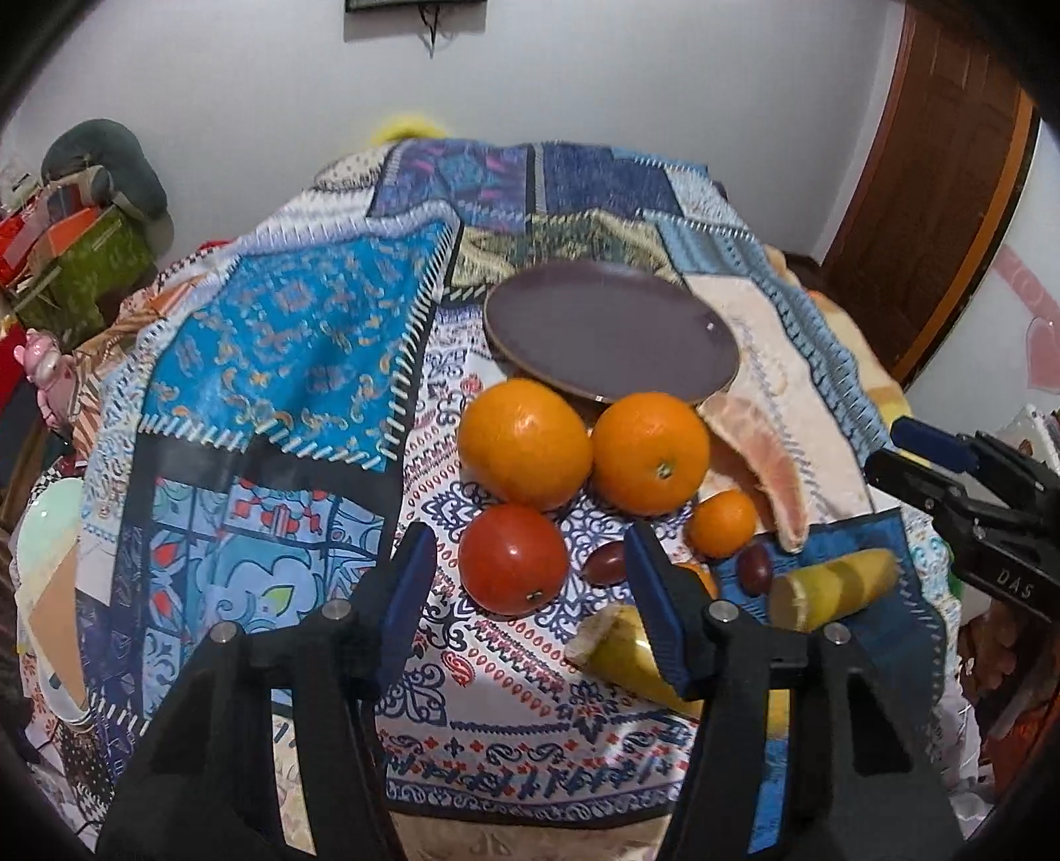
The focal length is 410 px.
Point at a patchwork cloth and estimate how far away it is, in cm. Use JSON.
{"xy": [277, 426], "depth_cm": 19.9}
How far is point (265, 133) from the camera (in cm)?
79.5
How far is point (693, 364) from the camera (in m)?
0.274
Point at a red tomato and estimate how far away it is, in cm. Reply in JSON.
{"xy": [513, 551], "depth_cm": 15.6}
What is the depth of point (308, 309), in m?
0.259
